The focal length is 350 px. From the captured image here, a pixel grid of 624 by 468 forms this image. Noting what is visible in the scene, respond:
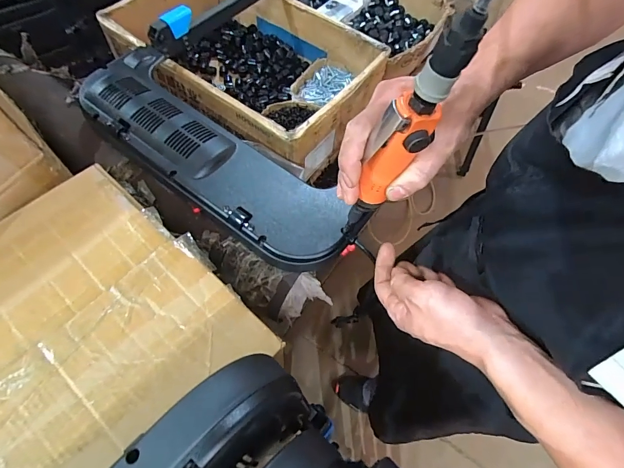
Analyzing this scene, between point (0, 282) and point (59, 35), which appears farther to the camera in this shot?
point (59, 35)

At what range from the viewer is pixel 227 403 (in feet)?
0.765

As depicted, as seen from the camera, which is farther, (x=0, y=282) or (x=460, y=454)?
(x=460, y=454)

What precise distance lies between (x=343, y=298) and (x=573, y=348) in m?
1.075

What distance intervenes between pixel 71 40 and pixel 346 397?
1.685 meters

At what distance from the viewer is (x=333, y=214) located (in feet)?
1.542

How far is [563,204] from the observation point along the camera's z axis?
24.8 cm

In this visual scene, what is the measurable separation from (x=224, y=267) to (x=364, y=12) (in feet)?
2.831

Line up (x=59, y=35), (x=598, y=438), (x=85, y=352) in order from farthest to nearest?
(x=59, y=35)
(x=85, y=352)
(x=598, y=438)

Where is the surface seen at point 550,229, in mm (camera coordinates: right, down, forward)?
(179, -4, 263)

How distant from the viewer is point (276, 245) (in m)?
0.444

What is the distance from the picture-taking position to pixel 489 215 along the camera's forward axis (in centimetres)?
35.6

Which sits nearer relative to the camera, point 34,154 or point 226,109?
point 34,154

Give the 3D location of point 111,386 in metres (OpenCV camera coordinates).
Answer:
(-0.187, 0.142, 0.326)

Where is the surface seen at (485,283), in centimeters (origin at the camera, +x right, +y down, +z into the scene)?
(19.1, 5.4, 38.4)

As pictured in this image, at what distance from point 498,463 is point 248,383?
1.250 meters

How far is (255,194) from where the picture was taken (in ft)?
1.556

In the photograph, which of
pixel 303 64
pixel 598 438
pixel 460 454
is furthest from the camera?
pixel 460 454

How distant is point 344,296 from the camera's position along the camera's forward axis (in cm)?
130.6

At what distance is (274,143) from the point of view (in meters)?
0.624

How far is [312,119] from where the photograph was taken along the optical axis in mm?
622

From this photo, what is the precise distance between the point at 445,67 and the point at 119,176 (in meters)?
0.483

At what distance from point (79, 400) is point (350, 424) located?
100.5 cm
